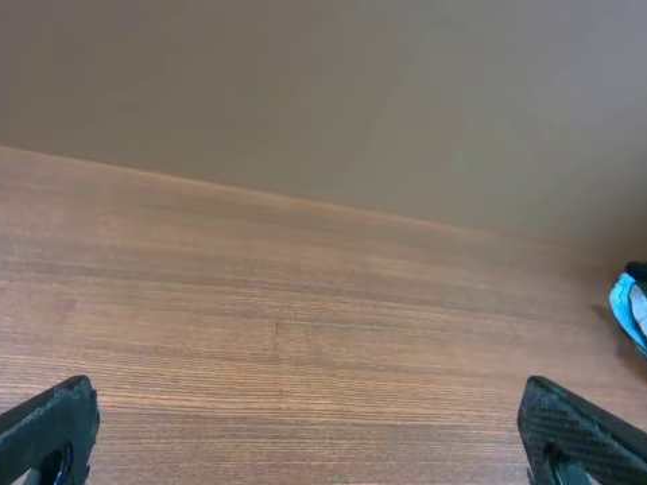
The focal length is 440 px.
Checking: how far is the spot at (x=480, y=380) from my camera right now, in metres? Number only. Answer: 0.395
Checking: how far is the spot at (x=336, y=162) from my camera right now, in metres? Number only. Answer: 0.619
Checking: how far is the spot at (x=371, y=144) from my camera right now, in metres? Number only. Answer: 0.613
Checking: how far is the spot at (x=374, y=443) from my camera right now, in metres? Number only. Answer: 0.304
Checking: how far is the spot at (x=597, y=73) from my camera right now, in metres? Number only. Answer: 0.610
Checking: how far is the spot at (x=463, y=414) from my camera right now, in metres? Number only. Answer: 0.353
